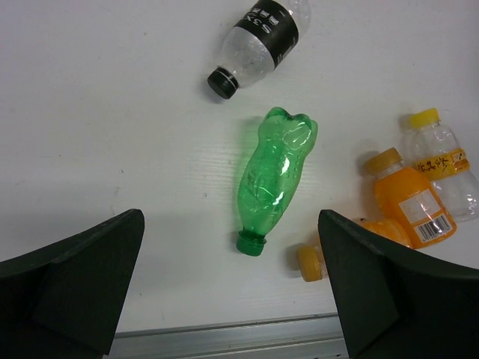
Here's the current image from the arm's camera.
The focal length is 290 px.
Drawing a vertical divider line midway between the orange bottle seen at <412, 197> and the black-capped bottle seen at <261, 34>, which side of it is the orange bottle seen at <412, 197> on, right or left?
Right.
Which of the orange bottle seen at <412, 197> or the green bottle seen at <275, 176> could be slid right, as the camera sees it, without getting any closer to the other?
The orange bottle.
